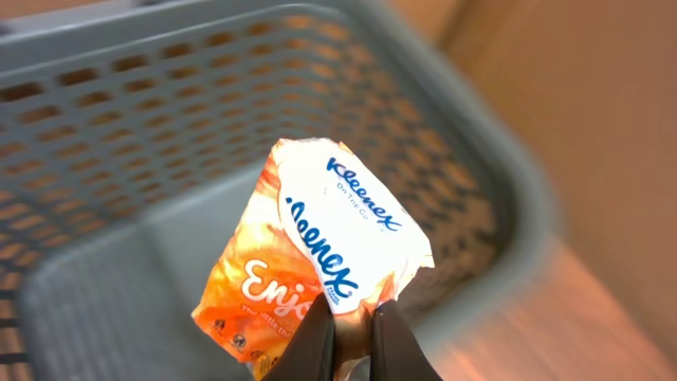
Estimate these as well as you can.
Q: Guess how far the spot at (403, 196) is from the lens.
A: ~34.0 cm
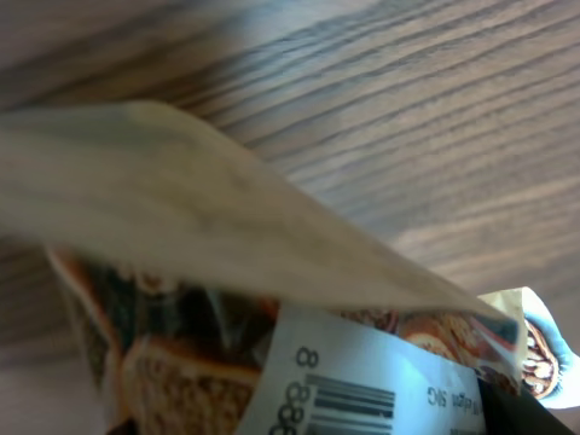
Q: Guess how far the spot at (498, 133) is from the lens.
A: ~17.3 cm
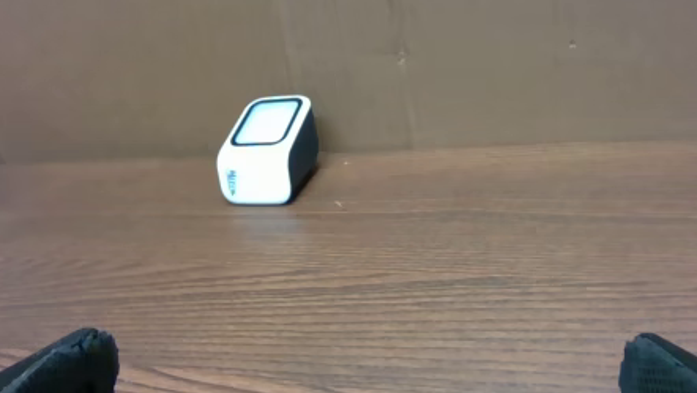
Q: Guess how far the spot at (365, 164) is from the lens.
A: ~63.0 cm
